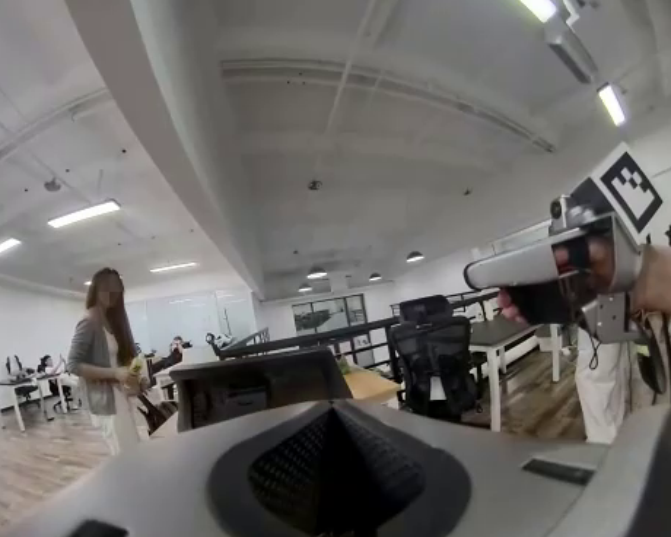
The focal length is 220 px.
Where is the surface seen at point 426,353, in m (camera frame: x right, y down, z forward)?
(0.563, 0.509, 1.234)

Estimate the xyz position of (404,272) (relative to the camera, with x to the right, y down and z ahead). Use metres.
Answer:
(2.072, 0.089, 6.482)

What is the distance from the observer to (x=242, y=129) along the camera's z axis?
7.387ft

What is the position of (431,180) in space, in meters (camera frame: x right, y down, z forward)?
(1.836, -1.717, 4.014)

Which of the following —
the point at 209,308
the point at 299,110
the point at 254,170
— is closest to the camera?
the point at 299,110

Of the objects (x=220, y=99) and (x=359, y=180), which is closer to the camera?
(x=220, y=99)

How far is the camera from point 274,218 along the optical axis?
14.577 feet

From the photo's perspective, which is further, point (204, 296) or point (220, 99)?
point (204, 296)

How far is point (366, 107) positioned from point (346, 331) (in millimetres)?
2497

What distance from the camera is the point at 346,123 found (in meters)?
2.513

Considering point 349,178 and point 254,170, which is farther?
point 349,178

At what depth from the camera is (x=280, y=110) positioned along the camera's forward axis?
2150 mm

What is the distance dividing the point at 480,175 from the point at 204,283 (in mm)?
6631

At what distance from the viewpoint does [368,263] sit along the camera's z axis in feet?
20.888

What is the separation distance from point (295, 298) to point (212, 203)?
4.530 meters

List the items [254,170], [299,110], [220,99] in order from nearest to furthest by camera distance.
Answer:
[220,99] → [299,110] → [254,170]

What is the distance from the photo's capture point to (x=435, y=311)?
3.984 ft

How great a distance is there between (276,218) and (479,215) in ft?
16.838

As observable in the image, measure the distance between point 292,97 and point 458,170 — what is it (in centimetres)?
324.0

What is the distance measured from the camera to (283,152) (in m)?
2.797

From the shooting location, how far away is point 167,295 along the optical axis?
452.9 cm

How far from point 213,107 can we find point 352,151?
6.517ft

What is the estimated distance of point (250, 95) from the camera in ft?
6.058
